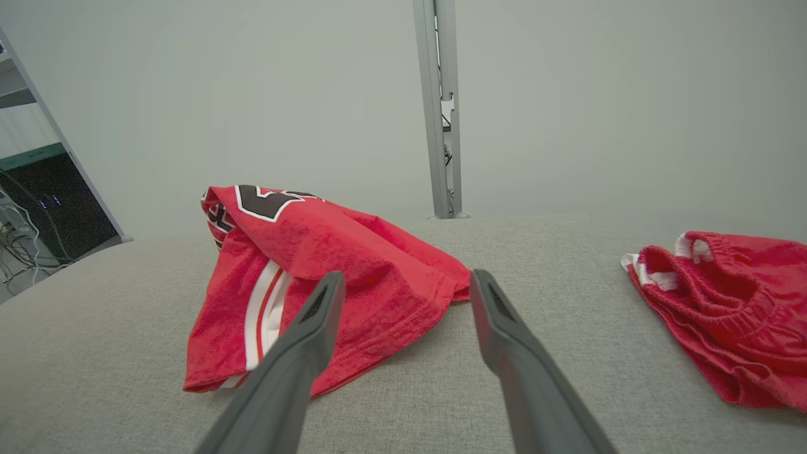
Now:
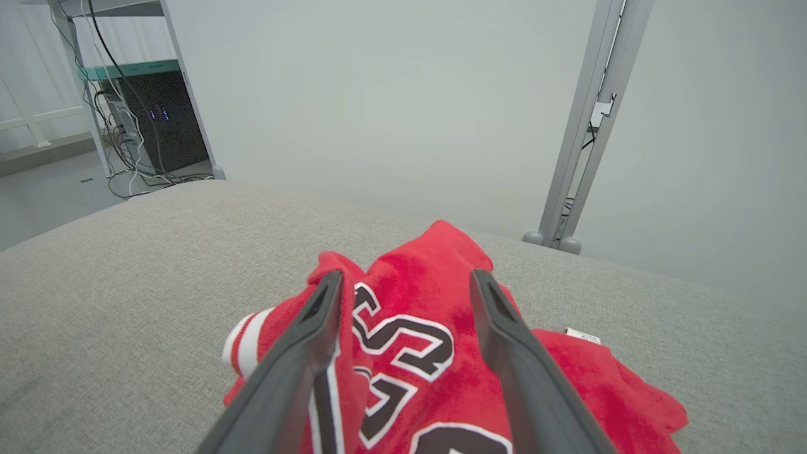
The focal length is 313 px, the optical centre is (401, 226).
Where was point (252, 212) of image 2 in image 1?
[168, 255]
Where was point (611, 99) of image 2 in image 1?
[451, 96]
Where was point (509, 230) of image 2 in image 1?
[414, 220]
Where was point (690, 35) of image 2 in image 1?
[491, 38]
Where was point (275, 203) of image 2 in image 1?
[189, 244]
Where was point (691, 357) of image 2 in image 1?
[513, 255]
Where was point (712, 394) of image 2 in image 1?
[522, 272]
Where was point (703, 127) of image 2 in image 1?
[522, 103]
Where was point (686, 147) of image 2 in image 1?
[516, 120]
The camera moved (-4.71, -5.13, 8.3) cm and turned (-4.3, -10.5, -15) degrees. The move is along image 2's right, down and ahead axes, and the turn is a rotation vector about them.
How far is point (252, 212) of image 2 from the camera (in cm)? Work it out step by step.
In image 1: (168, 255)
Lens distortion: small
Corrected for the turn = (168, 255) rotated by (4.3, 10.5, 15) degrees = (250, 182)
Disparity in y = 182 - 212 = -30 px
Pixels from centre = 182 - 226 = -44 px
Depth = (focal length × move down - pixels from centre × move ahead) / disparity = (313 × (-5.13) - (-44) × 8.3) / (-30) = (-1605.69 - (-365.2)) / (-30) = -1240.49 / (-30) = 41.3 cm
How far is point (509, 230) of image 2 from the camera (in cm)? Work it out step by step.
In image 1: (414, 220)
Lens distortion: small
Corrected for the turn = (414, 220) rotated by (4.3, 10.5, 15) degrees = (476, 207)
Disparity in x = 476 - 509 = -33 px
Pixels from centre = 476 - 401 = 75 px
Depth = (focal length × move right - pixels from centre × move ahead) / disparity = (313 × (-4.71) - 75 × 8.3) / (-33) = (-1474.23 - 622.5) / (-33) = -2096.73 / (-33) = 63.5 cm
